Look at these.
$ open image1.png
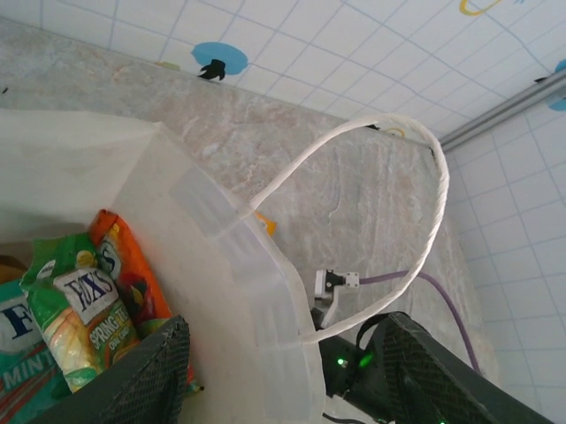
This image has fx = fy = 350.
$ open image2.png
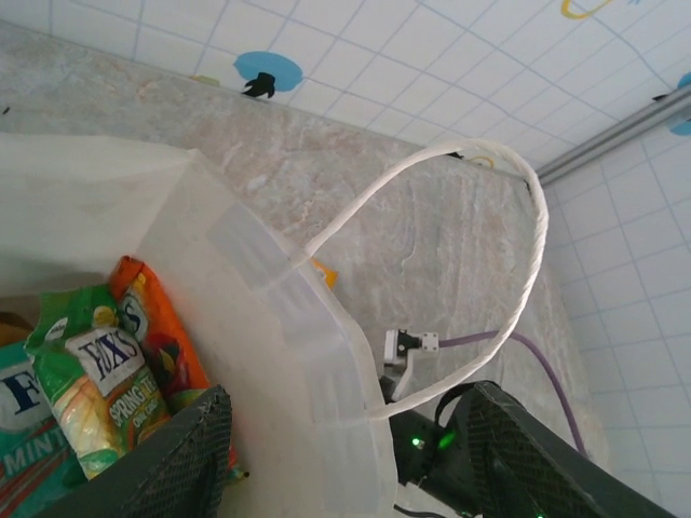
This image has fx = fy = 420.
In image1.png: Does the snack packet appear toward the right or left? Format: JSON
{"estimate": "left"}
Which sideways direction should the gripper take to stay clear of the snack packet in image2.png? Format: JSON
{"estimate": "right"}
